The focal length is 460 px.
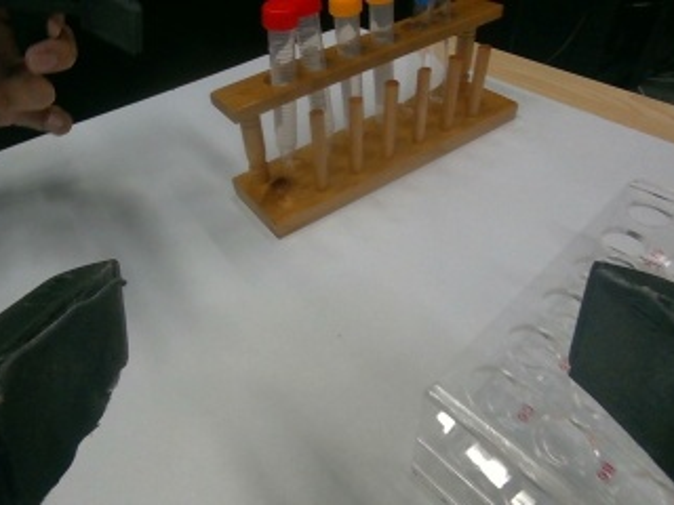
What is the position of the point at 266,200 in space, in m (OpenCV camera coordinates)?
(-0.050, -0.036, 0.321)

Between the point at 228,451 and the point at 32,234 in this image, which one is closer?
the point at 228,451

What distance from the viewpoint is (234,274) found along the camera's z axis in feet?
0.959

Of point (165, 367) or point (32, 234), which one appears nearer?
point (165, 367)

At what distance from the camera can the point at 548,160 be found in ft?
1.186

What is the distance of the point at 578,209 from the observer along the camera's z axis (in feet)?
1.051

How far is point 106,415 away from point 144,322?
0.193ft

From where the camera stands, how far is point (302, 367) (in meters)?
0.243

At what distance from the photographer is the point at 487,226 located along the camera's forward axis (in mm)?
314

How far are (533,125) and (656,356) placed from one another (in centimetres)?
36.5

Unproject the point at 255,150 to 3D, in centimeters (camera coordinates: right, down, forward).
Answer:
(-5.7, -7.1, 31.4)

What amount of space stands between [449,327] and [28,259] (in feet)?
0.952

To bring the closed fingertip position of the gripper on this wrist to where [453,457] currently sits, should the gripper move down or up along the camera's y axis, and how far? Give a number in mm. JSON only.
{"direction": "down", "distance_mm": 67}

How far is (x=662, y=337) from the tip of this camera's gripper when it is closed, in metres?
0.064

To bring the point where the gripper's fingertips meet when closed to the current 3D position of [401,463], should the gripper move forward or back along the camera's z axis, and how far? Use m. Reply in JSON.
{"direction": "forward", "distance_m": 0.094}

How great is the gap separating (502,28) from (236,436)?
5.253ft

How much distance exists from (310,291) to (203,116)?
256 mm

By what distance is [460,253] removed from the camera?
11.68 inches

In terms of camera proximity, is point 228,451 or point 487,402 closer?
point 487,402

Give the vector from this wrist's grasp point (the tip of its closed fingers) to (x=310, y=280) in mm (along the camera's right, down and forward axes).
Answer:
(-17, 11, 173)

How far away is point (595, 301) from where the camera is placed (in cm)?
8.4

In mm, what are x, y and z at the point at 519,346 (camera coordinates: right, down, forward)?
(65, 34, 169)

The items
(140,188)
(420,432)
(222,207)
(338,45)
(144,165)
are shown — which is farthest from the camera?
(144,165)

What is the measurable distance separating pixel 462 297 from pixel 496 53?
395 mm

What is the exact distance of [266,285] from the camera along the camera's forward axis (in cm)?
28.5

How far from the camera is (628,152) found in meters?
0.362

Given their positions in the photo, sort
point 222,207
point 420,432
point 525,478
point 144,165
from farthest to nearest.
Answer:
point 144,165
point 222,207
point 420,432
point 525,478
